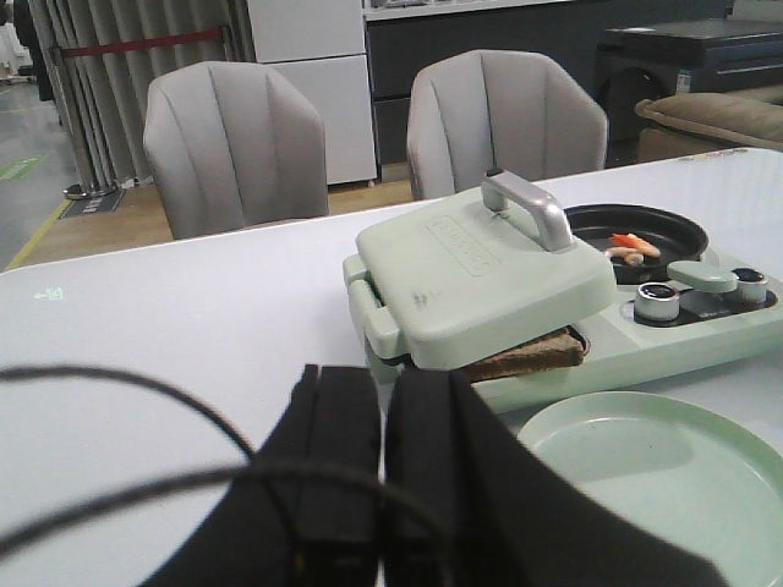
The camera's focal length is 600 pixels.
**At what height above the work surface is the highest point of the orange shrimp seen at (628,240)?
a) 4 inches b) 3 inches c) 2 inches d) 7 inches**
b

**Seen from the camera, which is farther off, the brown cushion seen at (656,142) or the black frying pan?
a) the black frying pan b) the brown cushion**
b

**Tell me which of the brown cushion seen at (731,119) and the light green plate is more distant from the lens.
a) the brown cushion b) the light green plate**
a

